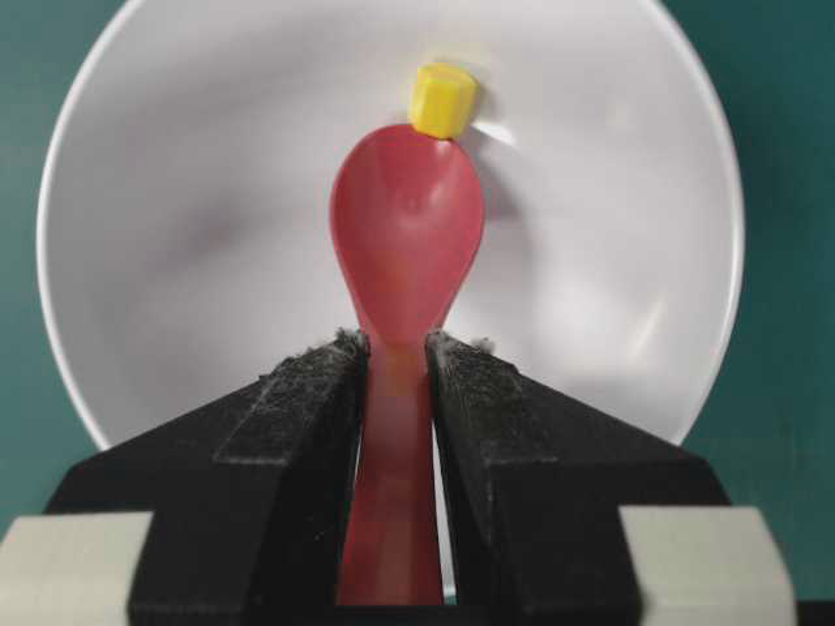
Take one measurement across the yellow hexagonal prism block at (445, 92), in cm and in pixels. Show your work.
Physical span: about 2.0 cm
Edges: (431, 137), (455, 66)
Span in the image = sqrt((455 - 431)^2 + (137 - 66)^2) = 75 px
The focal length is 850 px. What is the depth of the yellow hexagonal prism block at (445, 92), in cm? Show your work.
Depth = focal length * physical span / span in the image = 850 * 2.0 / 75 = 22.7 cm
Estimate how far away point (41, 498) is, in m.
0.257
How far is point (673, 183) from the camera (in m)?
0.199
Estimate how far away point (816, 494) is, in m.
0.245
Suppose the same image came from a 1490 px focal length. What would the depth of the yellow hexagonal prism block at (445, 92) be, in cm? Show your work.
Depth = focal length * physical span / span in the image = 1490 * 2.0 / 75 = 39.7 cm
